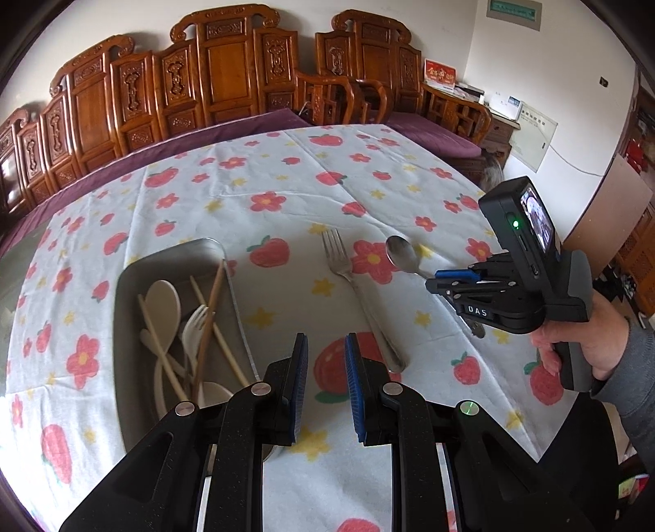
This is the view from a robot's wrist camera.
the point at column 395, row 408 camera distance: 7.1 cm.
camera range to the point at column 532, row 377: 20.7 cm.
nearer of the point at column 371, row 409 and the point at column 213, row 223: The point at column 371, row 409.
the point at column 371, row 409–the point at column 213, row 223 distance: 32.6 cm.
